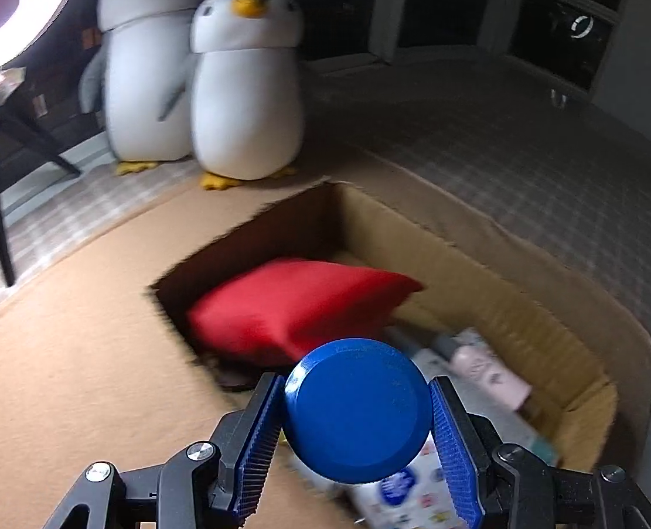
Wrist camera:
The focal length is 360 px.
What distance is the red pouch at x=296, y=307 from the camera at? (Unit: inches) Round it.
7 inches

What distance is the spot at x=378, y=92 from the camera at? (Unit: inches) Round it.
25 inches

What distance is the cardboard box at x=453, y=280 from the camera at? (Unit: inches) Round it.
10 inches

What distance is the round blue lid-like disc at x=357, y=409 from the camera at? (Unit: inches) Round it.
4 inches

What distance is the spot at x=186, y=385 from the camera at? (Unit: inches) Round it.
9 inches

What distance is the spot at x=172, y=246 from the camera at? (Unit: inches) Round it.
12 inches

